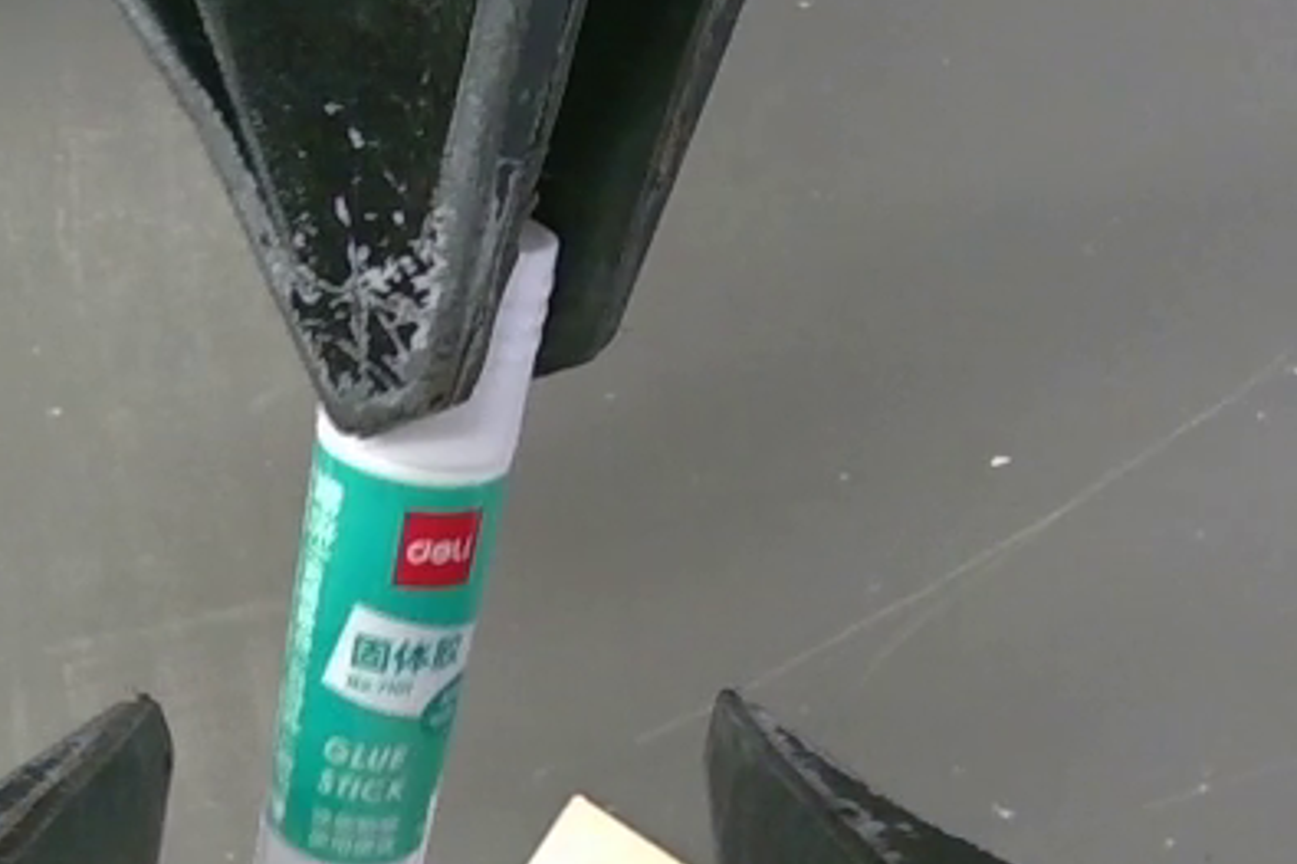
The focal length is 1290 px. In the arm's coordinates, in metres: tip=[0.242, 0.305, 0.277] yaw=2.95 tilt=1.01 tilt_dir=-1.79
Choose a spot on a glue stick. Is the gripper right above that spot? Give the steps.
Glue stick: pixel (398, 530)
Spot straight below the gripper: (437, 730)
Offset right in the image ≈ -0.005 m
Offset up in the image ≈ 0.018 m
Image right, in the arm's axes = (cos(yaw), sin(yaw)) = (cos(2.95), sin(2.95)) = (-0.982, 0.190)
Image up, in the arm's axes = (-sin(yaw), cos(yaw)) = (-0.190, -0.982)
Move = offset right × image right + offset up × image up = -0.005 × (-0.982, 0.190) + 0.018 × (-0.190, -0.982) = (0.001, -0.019) m
Goal = tip + move = (0.242, 0.305) + (0.001, -0.019) = (0.243, 0.286) m
Distance to move = √(0.001² + (-0.019)²) = 0.019 m
Lined up (within 0.02 m)? 0.019 < 0.02, so yes
